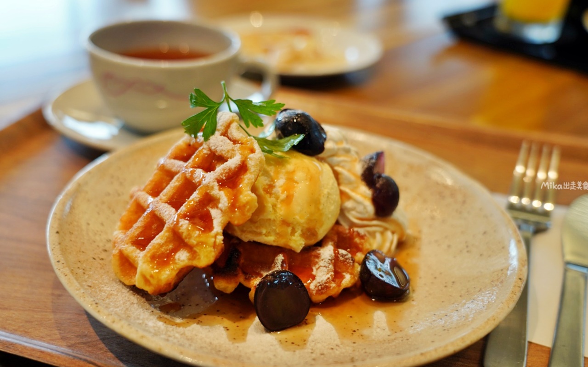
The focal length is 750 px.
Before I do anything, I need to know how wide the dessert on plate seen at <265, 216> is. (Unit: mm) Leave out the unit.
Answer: 133
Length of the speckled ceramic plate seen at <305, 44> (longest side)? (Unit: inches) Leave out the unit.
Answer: 5.9
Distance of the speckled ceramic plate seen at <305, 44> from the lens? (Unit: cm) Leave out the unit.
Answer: 65.6
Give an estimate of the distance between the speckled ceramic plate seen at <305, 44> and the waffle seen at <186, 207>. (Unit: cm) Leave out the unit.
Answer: 34.7
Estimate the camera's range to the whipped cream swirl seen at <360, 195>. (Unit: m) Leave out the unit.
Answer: 0.390
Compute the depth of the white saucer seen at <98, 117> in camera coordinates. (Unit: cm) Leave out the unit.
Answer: 51.1
